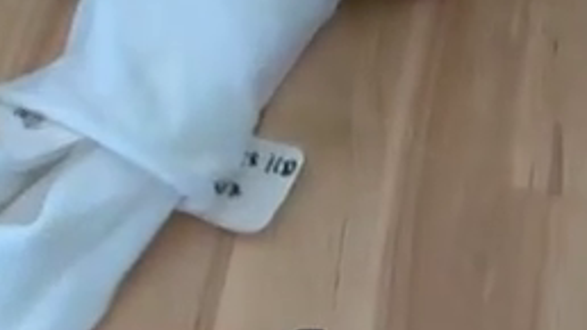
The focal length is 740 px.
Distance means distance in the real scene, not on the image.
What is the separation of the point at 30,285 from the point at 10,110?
5.3cm

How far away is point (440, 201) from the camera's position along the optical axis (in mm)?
246

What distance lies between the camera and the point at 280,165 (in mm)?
254

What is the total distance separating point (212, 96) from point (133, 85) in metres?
0.023

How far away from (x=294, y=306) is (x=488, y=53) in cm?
11.7

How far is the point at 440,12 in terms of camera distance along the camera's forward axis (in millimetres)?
278

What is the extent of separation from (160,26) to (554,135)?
136mm

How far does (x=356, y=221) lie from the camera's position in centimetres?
24.5

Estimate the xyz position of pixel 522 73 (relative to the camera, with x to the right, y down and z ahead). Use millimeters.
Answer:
(84, -34, 264)

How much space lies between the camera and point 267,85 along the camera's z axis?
0.252 metres

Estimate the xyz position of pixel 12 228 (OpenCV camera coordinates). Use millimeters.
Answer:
(-77, 19, 221)

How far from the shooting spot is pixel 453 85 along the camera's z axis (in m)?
0.264

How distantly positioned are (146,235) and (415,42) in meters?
0.118

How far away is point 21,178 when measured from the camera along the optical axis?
22.5 centimetres

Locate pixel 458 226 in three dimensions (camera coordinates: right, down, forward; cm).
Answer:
(5.5, 2.0, 24.1)

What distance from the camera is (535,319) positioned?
0.740 ft

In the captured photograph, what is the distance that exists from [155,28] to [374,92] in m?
0.076

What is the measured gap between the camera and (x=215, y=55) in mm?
240
